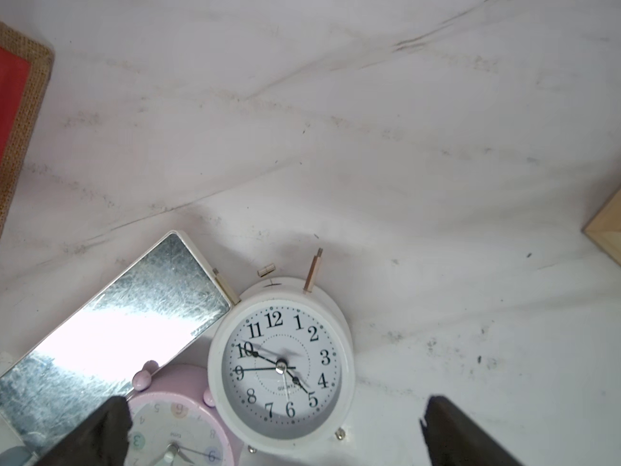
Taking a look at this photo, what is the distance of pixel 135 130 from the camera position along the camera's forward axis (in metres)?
0.210

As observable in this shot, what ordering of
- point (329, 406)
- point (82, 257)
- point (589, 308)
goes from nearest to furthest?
point (329, 406) → point (82, 257) → point (589, 308)

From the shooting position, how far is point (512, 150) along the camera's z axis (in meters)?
0.226

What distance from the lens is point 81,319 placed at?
0.185 m

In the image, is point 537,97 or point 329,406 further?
point 537,97

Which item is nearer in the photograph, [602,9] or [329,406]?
[329,406]

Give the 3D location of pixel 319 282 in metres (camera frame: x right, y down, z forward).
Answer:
(0.005, 0.031, 0.219)

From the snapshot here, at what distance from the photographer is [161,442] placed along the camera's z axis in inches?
7.54

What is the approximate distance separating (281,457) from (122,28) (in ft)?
0.974

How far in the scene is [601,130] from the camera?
22.9 cm

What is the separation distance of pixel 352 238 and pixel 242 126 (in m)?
0.103

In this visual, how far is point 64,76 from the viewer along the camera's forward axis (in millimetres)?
206

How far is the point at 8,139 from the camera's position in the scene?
199 mm

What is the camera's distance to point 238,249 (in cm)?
21.5

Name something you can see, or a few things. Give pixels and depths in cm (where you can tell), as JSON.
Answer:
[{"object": "pale pink round clock", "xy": [174, 451], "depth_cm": 19.2}, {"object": "flat mirror-faced rectangular clock", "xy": [126, 327]}]

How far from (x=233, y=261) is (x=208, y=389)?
0.249ft

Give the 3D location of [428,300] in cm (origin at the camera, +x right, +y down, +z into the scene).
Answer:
(7.7, 4.2, 22.3)

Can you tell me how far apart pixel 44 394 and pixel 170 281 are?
0.356ft
